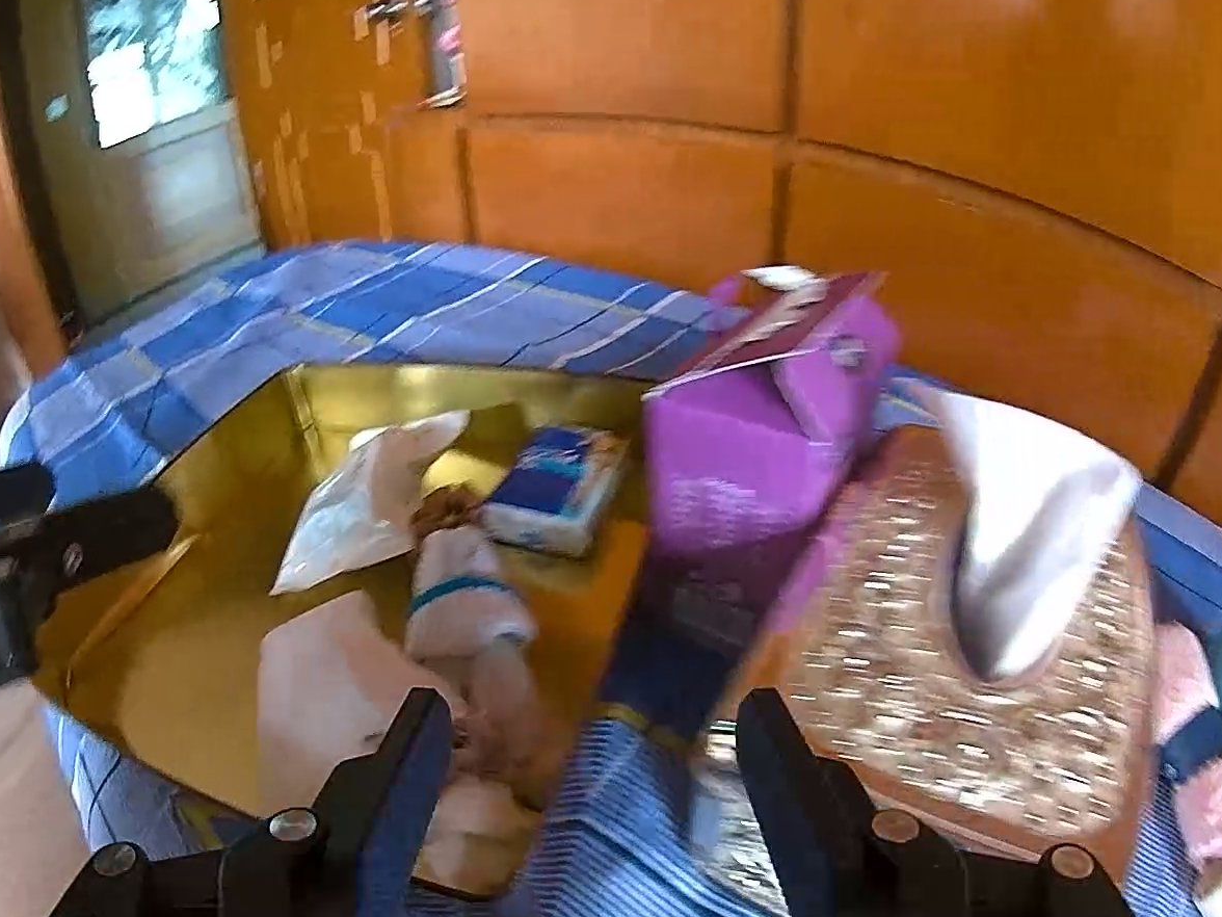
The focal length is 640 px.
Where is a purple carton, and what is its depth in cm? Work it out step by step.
Position in the image: (752, 439)
Opposite edges: (663, 384), (839, 485)
Span in the image = sqrt((839 - 663)^2 + (485 - 384)^2) = 203 px
Real span: about 6.5 cm
Distance = focal length * real span / span in the image = 640 * 6.5 / 203 = 20.5 cm
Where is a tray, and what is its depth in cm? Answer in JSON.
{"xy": [152, 650], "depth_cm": 27.2}
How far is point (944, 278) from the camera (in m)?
0.411
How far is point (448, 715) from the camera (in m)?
0.114
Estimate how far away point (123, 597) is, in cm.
28.4
